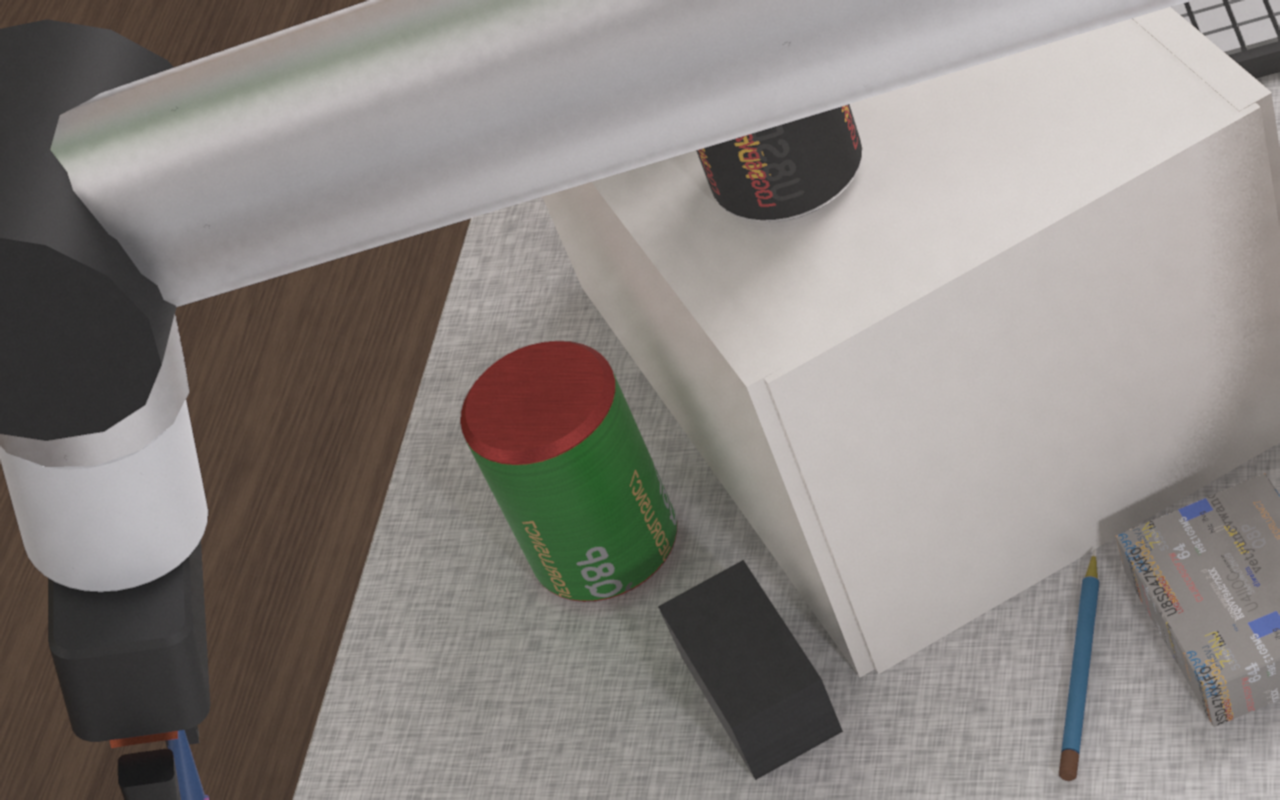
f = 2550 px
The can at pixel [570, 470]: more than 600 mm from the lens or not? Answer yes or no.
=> Yes
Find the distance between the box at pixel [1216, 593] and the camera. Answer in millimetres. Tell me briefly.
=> Relative to the camera, the box at pixel [1216, 593] sits at a depth of 1071 mm.
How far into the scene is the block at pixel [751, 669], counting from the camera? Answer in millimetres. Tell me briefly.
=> From the lens, the block at pixel [751, 669] is about 1101 mm away.
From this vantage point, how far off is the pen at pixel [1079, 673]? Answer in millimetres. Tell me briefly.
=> Relative to the camera, the pen at pixel [1079, 673] sits at a depth of 1089 mm.
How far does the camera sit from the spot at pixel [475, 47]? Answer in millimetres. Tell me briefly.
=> The spot at pixel [475, 47] appears at a camera distance of 687 mm.
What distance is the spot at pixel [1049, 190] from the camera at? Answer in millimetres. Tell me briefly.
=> Looking through the camera, the spot at pixel [1049, 190] is about 1020 mm away.
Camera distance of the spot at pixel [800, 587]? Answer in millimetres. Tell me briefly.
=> In camera coordinates, the spot at pixel [800, 587] has a depth of 1160 mm.
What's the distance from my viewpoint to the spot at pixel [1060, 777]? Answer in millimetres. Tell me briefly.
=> The spot at pixel [1060, 777] is at a depth of 1062 mm.
